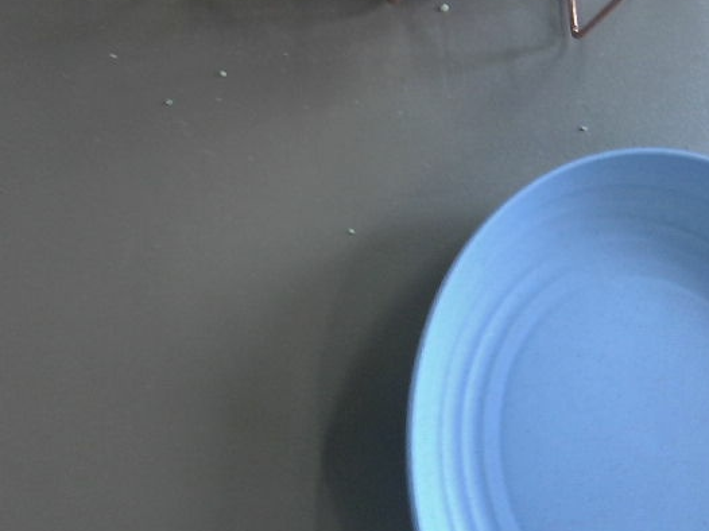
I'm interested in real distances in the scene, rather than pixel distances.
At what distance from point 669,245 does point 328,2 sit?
0.581ft

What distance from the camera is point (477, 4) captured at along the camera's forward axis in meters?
0.280

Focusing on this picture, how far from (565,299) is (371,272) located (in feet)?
0.267

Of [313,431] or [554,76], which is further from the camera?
[554,76]

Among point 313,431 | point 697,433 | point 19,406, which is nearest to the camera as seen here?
point 19,406

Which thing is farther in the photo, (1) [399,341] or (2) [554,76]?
(2) [554,76]

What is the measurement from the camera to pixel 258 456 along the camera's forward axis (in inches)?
8.26

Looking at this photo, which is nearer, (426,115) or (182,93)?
(182,93)

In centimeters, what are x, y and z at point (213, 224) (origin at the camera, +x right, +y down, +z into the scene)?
(-5.1, -1.5, 22.4)

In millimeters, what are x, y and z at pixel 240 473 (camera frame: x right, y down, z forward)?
(-38, 69, 207)

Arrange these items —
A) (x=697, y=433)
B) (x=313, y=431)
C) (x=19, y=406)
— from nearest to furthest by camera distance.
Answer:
(x=19, y=406), (x=313, y=431), (x=697, y=433)

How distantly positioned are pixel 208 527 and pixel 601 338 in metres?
0.165

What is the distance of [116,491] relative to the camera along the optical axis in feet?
0.641

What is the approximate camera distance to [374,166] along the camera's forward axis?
0.247 meters

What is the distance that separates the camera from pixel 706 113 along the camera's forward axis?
0.988ft

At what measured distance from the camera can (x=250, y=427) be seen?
211 millimetres

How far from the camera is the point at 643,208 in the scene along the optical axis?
26.3 centimetres

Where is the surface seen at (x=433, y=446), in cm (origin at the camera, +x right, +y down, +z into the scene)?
(2.7, 6.2, 21.7)

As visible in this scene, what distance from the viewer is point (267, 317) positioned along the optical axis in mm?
222

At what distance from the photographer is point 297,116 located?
0.798 ft

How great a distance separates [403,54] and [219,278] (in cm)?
12.4

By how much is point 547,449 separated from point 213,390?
126 millimetres
